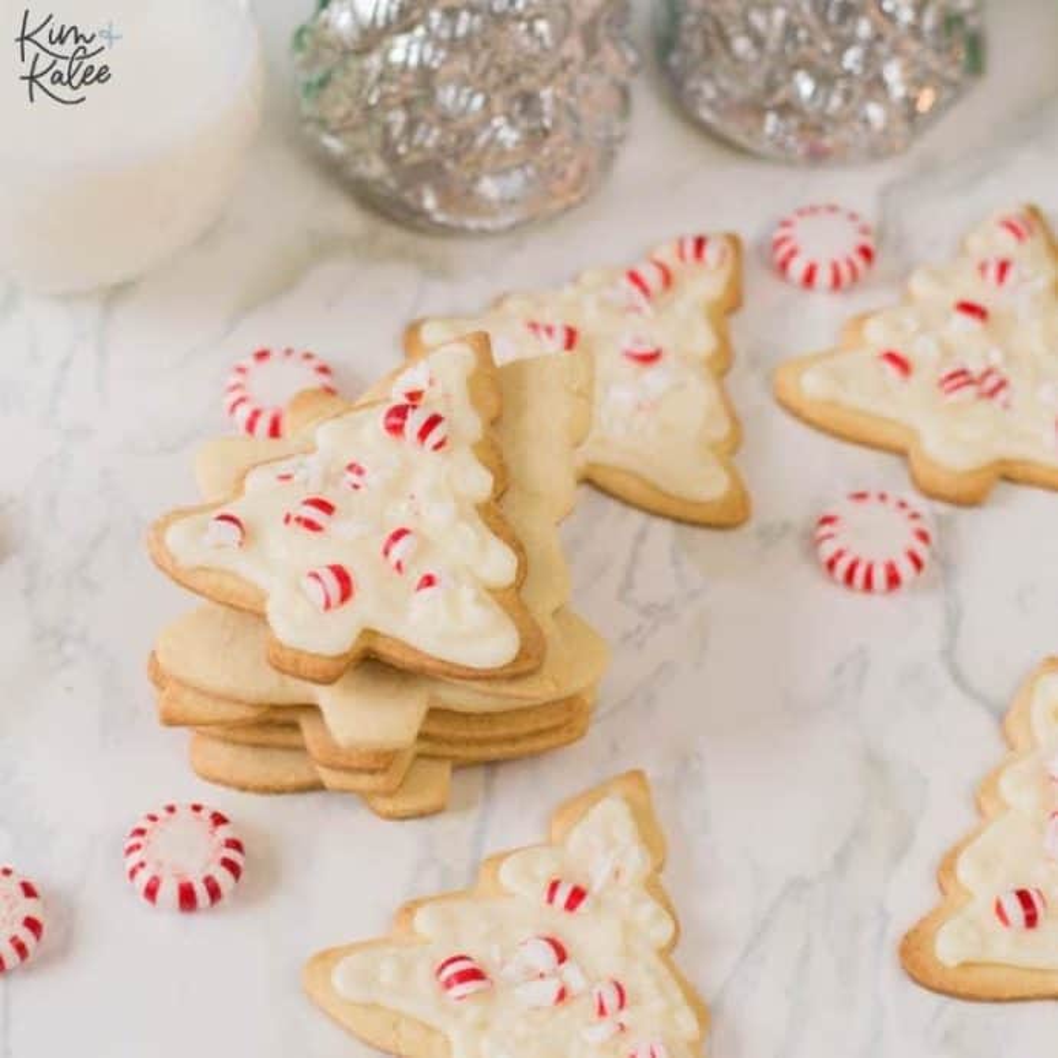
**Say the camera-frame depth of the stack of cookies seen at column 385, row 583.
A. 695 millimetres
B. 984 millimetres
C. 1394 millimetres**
A

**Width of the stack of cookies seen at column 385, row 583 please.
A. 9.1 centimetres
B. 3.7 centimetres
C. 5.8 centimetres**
A

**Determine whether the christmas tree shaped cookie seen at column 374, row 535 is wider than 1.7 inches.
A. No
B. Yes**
B

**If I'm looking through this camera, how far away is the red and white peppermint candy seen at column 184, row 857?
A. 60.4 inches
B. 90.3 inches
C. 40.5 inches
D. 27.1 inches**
D

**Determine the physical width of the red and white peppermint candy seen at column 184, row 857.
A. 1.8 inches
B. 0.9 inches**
B

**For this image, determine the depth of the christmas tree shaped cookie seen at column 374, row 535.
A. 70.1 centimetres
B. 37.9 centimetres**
A

